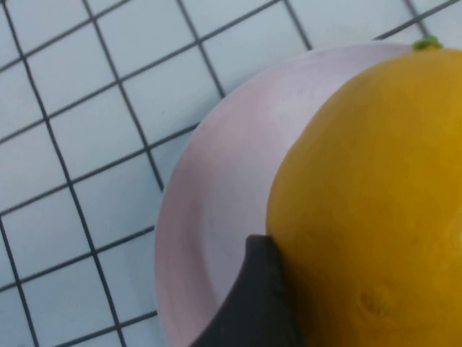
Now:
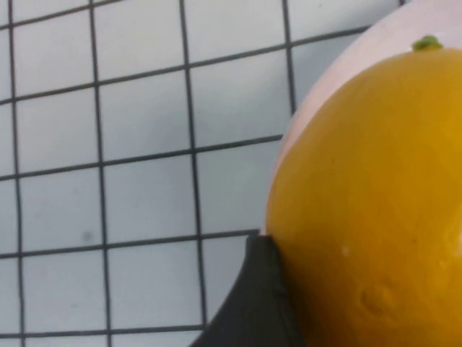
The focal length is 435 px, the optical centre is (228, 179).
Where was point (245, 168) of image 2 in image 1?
[146, 253]
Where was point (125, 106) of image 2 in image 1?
[37, 225]
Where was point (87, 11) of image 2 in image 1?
out of view
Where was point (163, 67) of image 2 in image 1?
[60, 184]
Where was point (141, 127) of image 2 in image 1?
[54, 239]
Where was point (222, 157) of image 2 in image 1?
[126, 248]
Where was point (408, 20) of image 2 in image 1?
[231, 109]
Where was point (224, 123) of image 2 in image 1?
[121, 219]
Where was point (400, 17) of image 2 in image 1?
[223, 109]
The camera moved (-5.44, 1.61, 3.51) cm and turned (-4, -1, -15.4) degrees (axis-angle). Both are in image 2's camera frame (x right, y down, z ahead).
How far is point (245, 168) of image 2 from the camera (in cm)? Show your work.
Same point in image 1: (146, 253)
Lens distortion: small
With the camera's turn undone = (146, 253) rotated by (4, 1, 15.4) degrees = (142, 199)
Disparity in x = 142 - 245 = -103 px
Pixels from centre = 142 - 228 = -86 px
Depth = (focal length × move right - pixels from centre × move ahead) / disparity = (435 × (-5.44) - (-86) × 3.51) / (-103) = (-2366.4 - (-301.86)) / (-103) = -2064.54 / (-103) = 20.0 cm
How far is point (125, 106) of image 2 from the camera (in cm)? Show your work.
Same point in image 1: (37, 225)
Lens distortion: small
With the camera's turn undone = (37, 225) rotated by (4, 1, 15.4) degrees = (45, 144)
Disparity in x = 45 - 125 = -80 px
Pixels from centre = 45 - 228 = -183 px
Depth = (focal length × move right - pixels from centre × move ahead) / disparity = (435 × (-5.44) - (-183) × 3.51) / (-80) = (-2366.4 - (-642.33)) / (-80) = -1724.07 / (-80) = 21.6 cm
